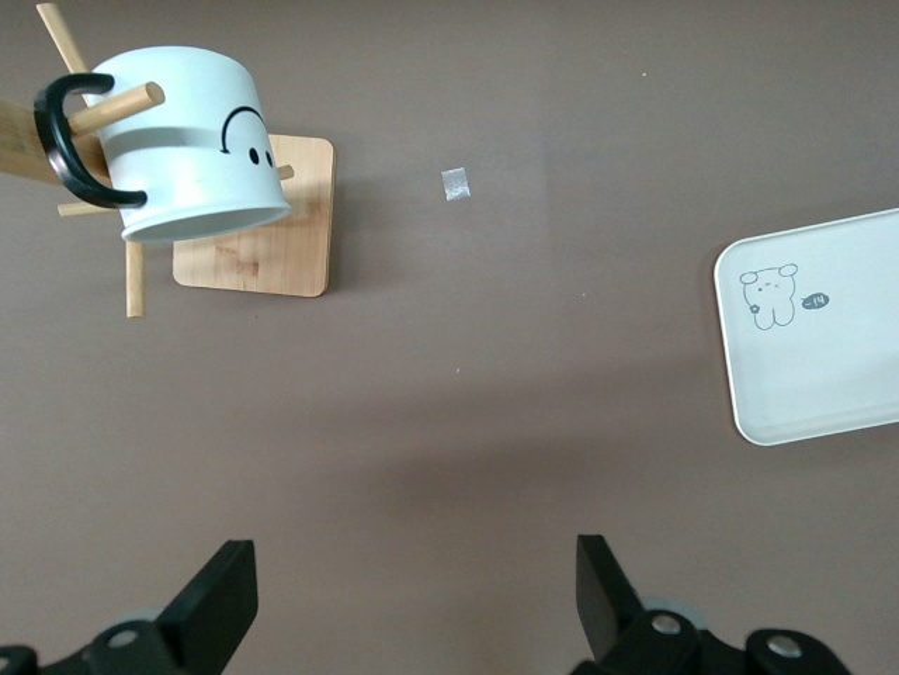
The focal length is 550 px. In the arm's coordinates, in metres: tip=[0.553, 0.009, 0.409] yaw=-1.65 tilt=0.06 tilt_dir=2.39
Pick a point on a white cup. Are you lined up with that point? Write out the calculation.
White cup: at (191, 162)
Spot straight below the gripper: (459, 349)
Error right in the picture ≈ -0.128 m
Error up in the picture ≈ 0.141 m
Picture right, in the arm's axes = (cos(yaw), sin(yaw)) = (cos(-1.65), sin(-1.65)) = (-0.079, -0.997)
Picture up, in the arm's axes = (-sin(yaw), cos(yaw)) = (0.997, -0.079)
Move = error right * picture right + error up * picture up = -0.128 * (-0.079, -0.997) + 0.141 * (0.997, -0.079) = (0.151, 0.116) m
Goal = tip + move = (0.553, 0.009) + (0.151, 0.116) = (0.704, 0.125) m
Length of the move = sqrt(0.151^2 + 0.116^2) = 0.190 m
Lined up (within 0.02 m)? 0.190 >= 0.02, so no
